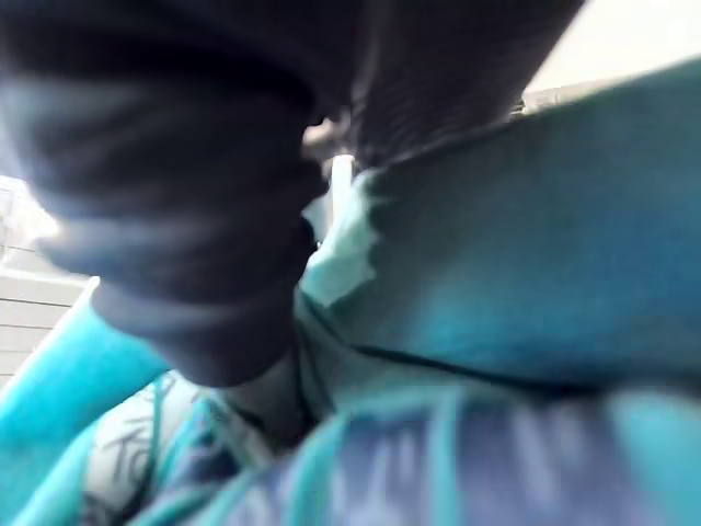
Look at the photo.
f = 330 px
In the actual world, pixel (615, 249) is how far from pixel (382, 301) (cm)? Number only. 4.9
What's the depth of pixel (532, 212) in this frame (cm)? Number only. 6.9
Pixel (609, 382): less than 3.5 centimeters from camera? Nope.
Depth estimate for pixel (382, 301), please. Give it in cm. Number only. 8.7
Estimate how far from the lens pixel (211, 307) is. Give it in cm. Number only. 6.3
What is the distance between the camera and pixel (615, 249) (cm)? Number only. 6.1
Estimate, in the real 3D scene, the distance from pixel (507, 31) to pixel (532, 212). Give it in cm. Number only. 5.0
